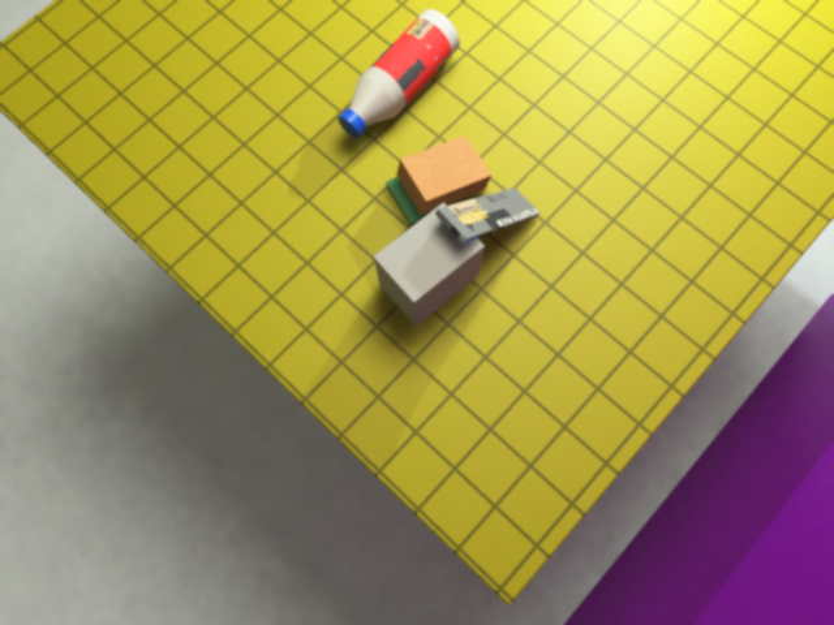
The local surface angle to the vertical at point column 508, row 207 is 49°.
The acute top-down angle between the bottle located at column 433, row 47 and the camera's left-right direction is 51°.
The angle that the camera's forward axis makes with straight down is 18°.
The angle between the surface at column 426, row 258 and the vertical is 90°.
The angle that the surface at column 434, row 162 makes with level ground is 12°.
